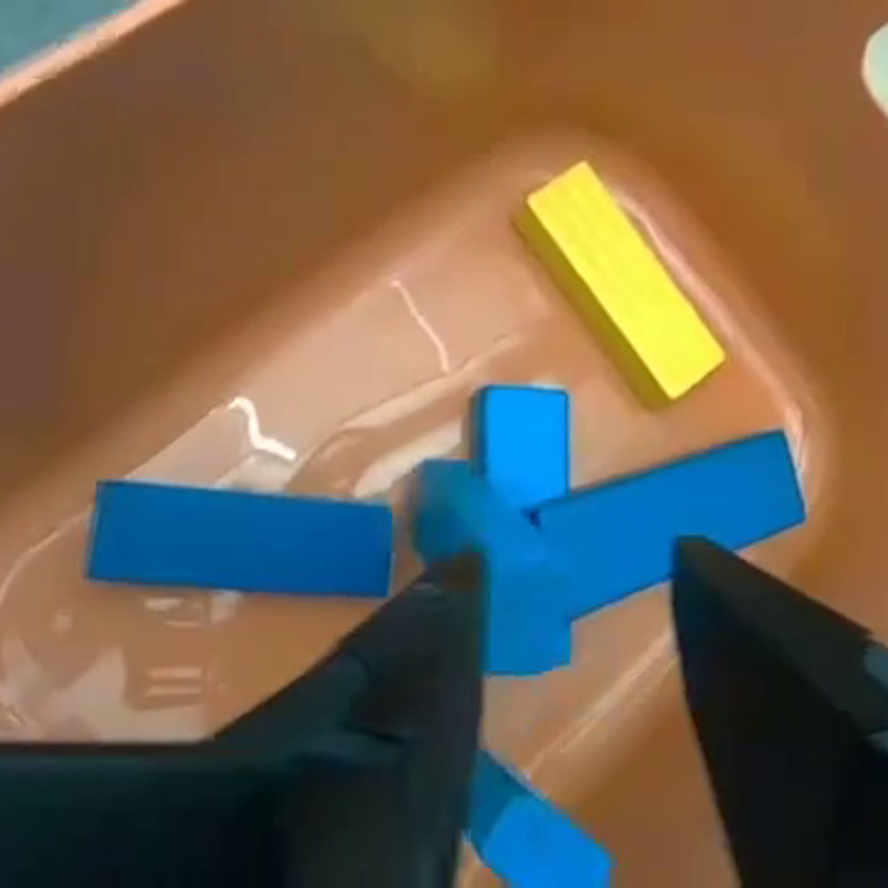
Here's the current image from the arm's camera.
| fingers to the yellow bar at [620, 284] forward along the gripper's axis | 13.9 centimetres. |
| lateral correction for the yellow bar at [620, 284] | Right. |
